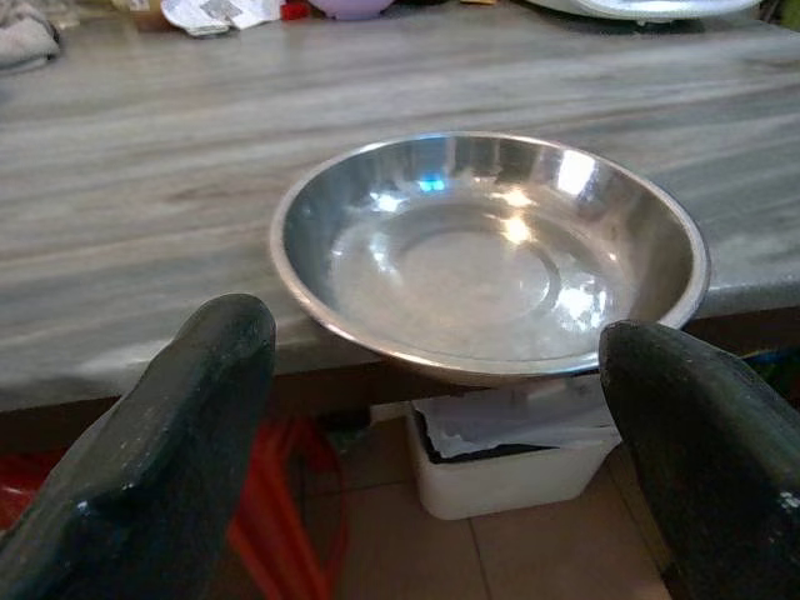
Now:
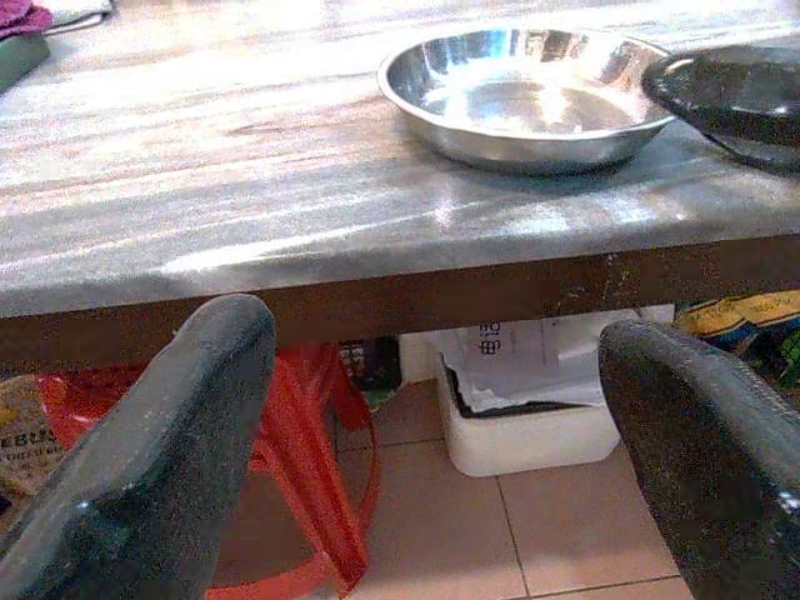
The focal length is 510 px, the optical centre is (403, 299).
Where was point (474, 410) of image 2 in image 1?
[443, 456]
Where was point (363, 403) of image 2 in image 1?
[329, 447]
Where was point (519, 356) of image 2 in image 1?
[489, 398]
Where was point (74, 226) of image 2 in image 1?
out of view
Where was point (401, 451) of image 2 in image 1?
[371, 495]
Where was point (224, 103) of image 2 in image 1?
[169, 162]
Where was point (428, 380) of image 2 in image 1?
[397, 418]
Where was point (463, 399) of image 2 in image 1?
[432, 444]
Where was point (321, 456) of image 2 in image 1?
[283, 515]
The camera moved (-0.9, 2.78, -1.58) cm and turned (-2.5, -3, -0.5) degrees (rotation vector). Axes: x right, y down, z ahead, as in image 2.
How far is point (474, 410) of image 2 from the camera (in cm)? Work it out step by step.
Match in image 1: (443, 456)
Lens distortion: small
Without the rotation = (443, 456) rotated by (2.5, 3, 0.5) degrees = (468, 433)
Shift in y = 433 - 410 = 23 px
Pixels from centre = 433 - 299 = 134 px
Depth = (focal length * move down - pixels from centre * move ahead) / shift = (510 * 2.78 - 134 * (-1.58)) / 23 = (1417.8 - (-211.72)) / 23 = 1629.52 / 23 = 70.8 cm
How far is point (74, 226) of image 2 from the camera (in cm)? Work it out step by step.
Match in image 1: out of view, so can't triangulate
Depth ≈ 22.8 cm
